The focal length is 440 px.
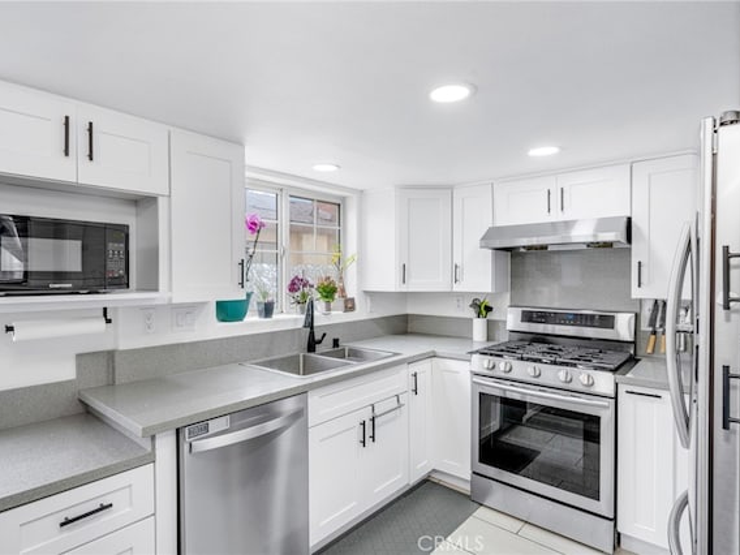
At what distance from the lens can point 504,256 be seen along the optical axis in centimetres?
331

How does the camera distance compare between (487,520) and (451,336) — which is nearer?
(487,520)

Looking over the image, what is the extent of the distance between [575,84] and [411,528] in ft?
7.68

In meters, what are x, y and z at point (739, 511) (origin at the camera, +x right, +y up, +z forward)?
(0.86, -0.54, 1.06)

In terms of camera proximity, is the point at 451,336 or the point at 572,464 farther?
the point at 451,336

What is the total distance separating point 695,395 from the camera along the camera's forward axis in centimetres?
133

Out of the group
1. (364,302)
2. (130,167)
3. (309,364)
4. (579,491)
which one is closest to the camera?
(130,167)

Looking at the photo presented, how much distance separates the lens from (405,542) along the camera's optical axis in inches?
93.0

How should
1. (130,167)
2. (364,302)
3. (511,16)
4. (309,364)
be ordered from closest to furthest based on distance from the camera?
(511,16) < (130,167) < (309,364) < (364,302)

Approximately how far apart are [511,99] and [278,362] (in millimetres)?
1929

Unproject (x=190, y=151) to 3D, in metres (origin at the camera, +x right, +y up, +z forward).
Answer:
(-0.84, 0.59, 2.03)

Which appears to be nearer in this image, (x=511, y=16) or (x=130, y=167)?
(x=511, y=16)

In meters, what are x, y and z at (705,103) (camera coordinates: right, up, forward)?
(1.31, 0.68, 1.78)

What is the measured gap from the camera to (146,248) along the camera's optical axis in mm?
2065

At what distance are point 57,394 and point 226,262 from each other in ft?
3.01

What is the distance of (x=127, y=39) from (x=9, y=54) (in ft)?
1.33

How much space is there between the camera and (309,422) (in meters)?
2.15

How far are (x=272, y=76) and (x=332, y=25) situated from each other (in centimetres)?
38

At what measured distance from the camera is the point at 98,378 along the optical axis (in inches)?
78.7

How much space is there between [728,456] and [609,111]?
53.7 inches

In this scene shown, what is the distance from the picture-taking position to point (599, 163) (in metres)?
2.70

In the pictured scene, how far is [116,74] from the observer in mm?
1461

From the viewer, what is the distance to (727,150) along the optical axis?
1.12m
